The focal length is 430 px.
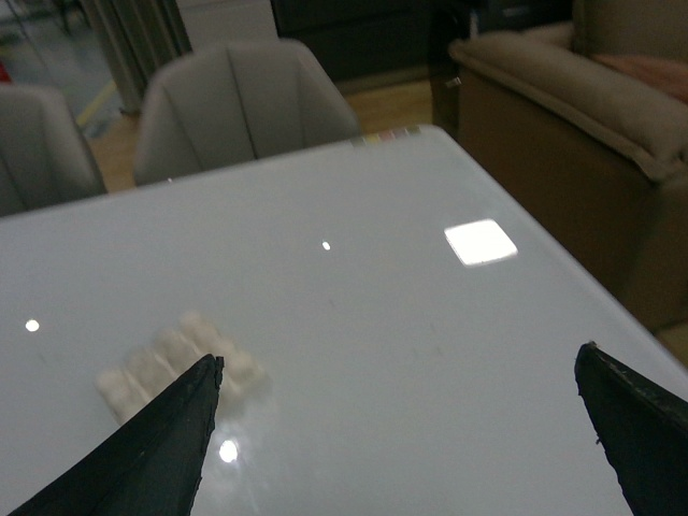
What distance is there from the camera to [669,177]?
2.963ft

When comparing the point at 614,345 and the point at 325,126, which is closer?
the point at 614,345

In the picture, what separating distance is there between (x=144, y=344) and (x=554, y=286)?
47.4 cm

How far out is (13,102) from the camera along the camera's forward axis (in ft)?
2.742

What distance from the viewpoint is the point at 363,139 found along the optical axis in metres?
0.854

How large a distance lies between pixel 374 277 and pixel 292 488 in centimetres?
26.3

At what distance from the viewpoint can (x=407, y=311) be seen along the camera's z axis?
48.5 cm

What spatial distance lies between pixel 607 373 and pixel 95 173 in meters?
0.979

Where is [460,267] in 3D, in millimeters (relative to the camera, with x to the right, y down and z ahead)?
(143, 5, 528)

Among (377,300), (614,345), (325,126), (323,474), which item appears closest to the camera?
(323,474)

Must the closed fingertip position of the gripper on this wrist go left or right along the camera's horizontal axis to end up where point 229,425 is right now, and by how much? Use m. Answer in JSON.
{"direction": "left", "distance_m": 0.115}

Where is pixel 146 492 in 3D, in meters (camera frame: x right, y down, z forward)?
(-0.033, 0.038, 0.071)

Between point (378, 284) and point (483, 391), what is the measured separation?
18.3 cm

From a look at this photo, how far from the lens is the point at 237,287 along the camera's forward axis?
0.556 m

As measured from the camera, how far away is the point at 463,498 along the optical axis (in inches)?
12.97

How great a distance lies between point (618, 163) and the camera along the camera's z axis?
97.6 centimetres

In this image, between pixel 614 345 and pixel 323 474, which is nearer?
pixel 323 474

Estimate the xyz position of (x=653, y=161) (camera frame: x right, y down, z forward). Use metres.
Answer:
(0.662, -0.218, 0.909)

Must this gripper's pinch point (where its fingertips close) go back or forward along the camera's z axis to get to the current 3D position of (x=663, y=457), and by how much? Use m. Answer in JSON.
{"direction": "back", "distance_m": 0.026}

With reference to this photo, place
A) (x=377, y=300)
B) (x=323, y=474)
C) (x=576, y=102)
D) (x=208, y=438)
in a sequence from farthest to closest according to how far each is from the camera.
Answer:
1. (x=576, y=102)
2. (x=377, y=300)
3. (x=323, y=474)
4. (x=208, y=438)

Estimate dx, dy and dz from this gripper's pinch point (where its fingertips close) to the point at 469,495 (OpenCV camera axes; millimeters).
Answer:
(89, 158, 231)

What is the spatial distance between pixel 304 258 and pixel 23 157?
69.7 cm

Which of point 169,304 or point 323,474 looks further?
point 169,304

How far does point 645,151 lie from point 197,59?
979 millimetres

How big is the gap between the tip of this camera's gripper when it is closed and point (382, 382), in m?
0.332

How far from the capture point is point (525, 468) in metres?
0.340

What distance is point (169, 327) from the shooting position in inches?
20.09
